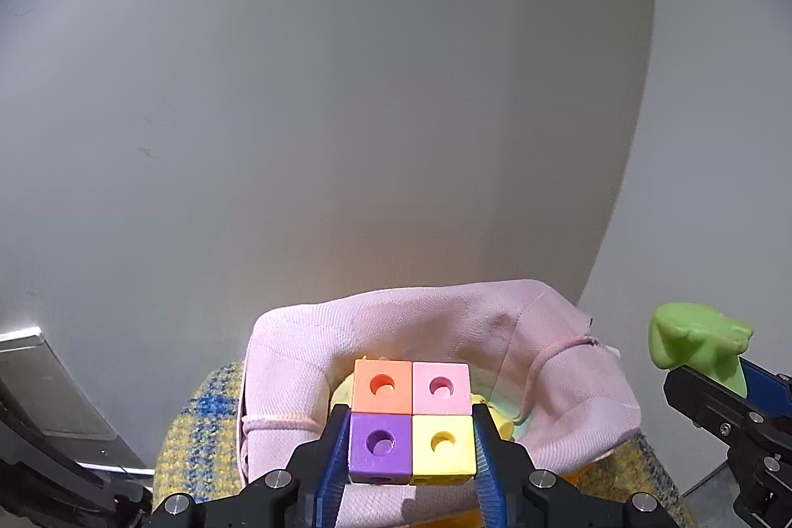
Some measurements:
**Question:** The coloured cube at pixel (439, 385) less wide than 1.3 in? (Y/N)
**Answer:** Y

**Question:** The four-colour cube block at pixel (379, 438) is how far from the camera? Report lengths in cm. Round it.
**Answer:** About 10 cm from the camera.

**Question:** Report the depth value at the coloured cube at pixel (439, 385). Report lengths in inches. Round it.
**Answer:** 4 in or so.

